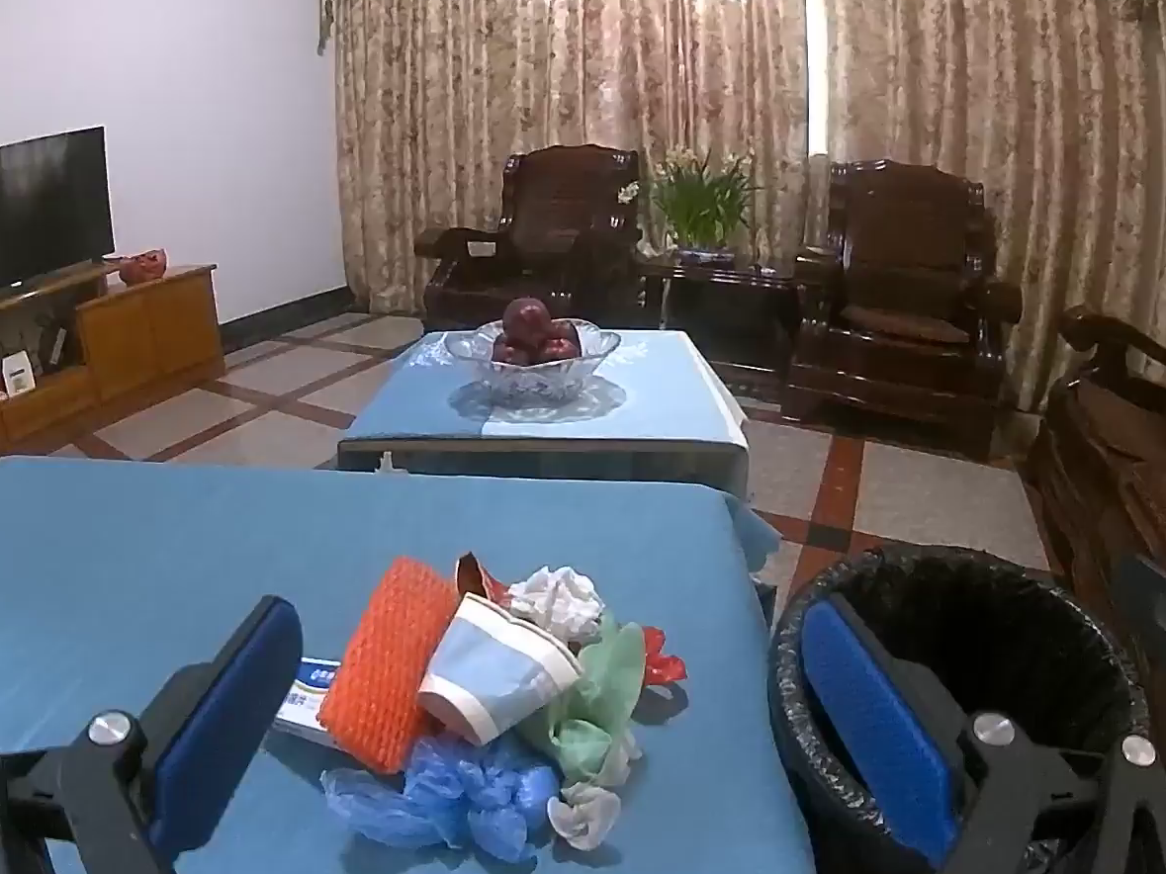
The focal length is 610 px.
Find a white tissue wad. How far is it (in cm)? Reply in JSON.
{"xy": [557, 594], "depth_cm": 37.9}
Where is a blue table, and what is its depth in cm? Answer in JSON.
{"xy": [57, 579], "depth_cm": 48.6}
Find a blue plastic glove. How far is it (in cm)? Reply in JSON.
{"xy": [453, 802], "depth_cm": 29.0}
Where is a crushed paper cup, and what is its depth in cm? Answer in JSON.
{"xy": [497, 673], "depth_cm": 31.8}
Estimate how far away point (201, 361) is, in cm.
271.6
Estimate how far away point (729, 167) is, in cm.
212.5
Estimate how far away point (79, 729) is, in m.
0.322
